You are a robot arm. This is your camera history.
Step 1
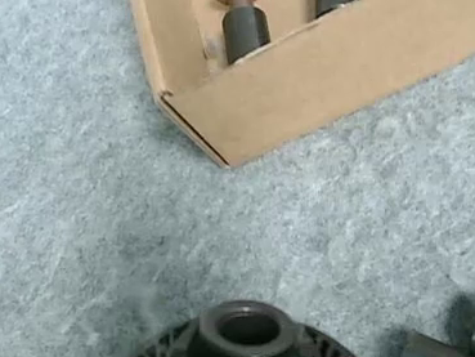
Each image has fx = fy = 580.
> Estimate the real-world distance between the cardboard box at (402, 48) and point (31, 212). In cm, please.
16.7 centimetres.
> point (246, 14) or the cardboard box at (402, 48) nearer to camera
The cardboard box at (402, 48).
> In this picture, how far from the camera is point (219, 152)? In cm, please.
21.2 centimetres.
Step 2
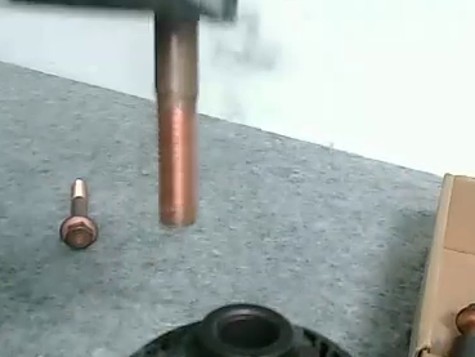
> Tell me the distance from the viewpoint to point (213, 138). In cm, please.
48.2 centimetres.
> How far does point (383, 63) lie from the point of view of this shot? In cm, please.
43.4 centimetres.
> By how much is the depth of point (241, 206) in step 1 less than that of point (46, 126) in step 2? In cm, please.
27.9 centimetres.
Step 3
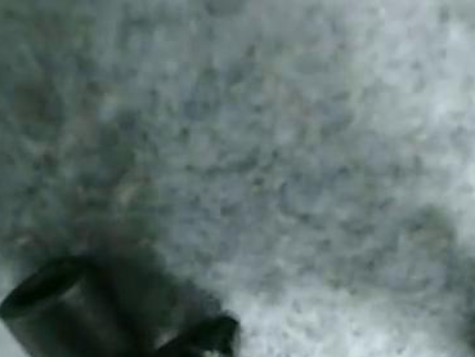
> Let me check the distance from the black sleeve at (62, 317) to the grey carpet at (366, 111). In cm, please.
7.1 centimetres.
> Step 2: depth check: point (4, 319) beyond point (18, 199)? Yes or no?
No.
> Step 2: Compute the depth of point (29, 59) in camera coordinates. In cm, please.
62.1 centimetres.
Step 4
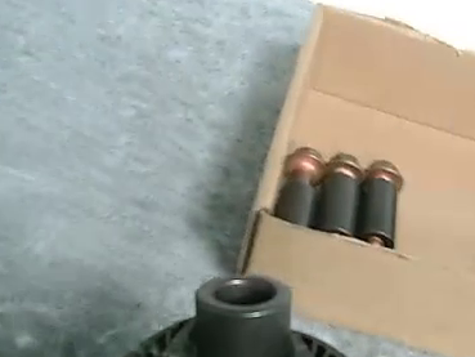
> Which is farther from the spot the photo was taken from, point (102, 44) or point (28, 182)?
Point (102, 44).
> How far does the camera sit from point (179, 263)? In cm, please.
23.2 centimetres.
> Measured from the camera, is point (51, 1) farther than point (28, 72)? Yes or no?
Yes.
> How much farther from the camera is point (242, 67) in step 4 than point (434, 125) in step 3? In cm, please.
23.2 centimetres.
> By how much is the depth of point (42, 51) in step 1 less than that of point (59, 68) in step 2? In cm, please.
30.5 centimetres.
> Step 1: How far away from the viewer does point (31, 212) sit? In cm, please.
25.7 centimetres.
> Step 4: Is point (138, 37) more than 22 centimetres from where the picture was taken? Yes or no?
Yes.
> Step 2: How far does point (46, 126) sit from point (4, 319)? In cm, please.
23.6 centimetres.
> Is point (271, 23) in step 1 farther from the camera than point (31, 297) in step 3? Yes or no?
Yes.
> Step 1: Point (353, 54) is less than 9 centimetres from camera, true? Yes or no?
No.
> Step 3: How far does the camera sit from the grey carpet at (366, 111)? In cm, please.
10.8 centimetres.
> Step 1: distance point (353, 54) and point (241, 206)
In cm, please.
6.7 centimetres.
